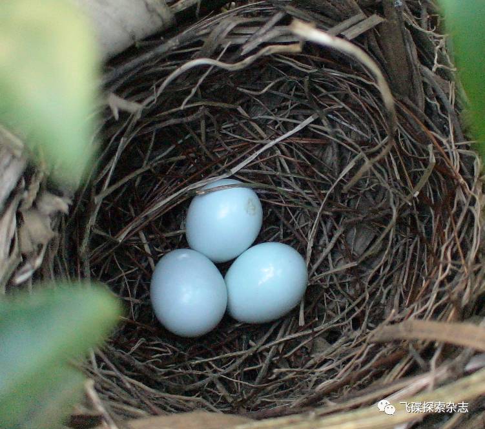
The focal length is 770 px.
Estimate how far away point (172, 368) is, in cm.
20.7
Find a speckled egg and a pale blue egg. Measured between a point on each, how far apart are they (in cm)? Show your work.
Speckled egg: at (223, 221), depth ≈ 20.5 cm
Pale blue egg: at (188, 292), depth ≈ 19.7 cm
Gap across the image ≈ 2.0 cm
Depth gap = 20.5 − 19.7 = 0.8 cm
Straight-line distance = √(gap across the image² + depth gap²) = √(2.0² + 0.8²) = 2.2 cm
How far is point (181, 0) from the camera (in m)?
0.187
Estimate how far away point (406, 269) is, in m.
0.196
